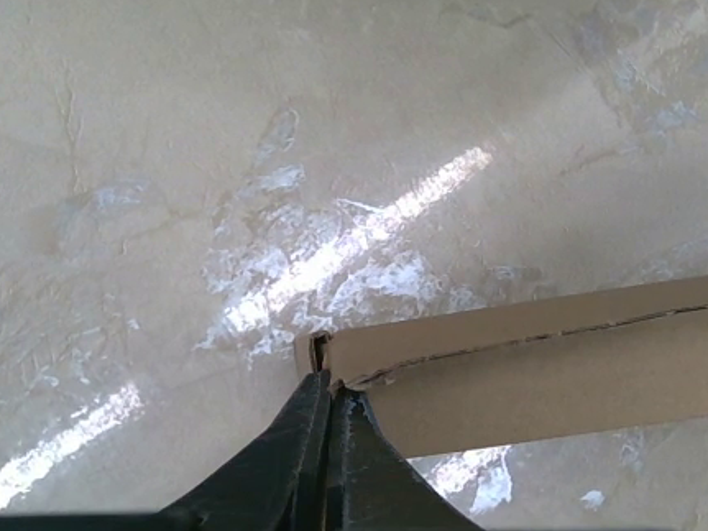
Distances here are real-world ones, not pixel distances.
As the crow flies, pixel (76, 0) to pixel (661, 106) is 0.285 metres.
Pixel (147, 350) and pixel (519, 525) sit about 0.181 metres from each other.
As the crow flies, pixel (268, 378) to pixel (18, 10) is 0.200 metres.
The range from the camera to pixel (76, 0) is 0.296 metres.
